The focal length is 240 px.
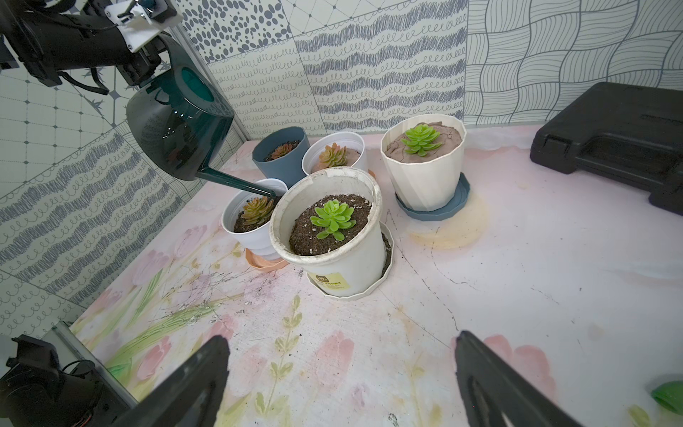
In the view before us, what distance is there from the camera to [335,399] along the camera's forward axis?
310 millimetres

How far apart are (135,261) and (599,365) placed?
92.6 centimetres

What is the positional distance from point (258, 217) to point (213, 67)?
65.5 centimetres

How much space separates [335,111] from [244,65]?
0.325 metres

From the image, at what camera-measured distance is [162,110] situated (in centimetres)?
38.3

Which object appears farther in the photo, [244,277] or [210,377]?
[244,277]

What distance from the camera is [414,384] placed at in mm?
295

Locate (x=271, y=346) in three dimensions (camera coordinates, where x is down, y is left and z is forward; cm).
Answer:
(20.5, 10.7, 38.1)

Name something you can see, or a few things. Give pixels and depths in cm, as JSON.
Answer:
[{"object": "small white pot", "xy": [251, 238], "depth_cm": 40.4}, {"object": "rust-orange succulent", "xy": [257, 210], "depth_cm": 44.1}]

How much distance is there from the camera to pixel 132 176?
683mm

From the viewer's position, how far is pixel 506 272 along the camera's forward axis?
0.345 meters

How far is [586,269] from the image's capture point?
31.7cm

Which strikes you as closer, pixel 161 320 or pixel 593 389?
pixel 593 389

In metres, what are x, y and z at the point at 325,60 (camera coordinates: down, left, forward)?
(-0.372, 0.035, 0.641)

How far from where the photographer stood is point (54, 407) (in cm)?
35.3

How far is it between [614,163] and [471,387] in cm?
47.4

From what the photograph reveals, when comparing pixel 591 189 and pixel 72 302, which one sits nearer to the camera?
pixel 591 189

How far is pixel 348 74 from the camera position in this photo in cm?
64.5
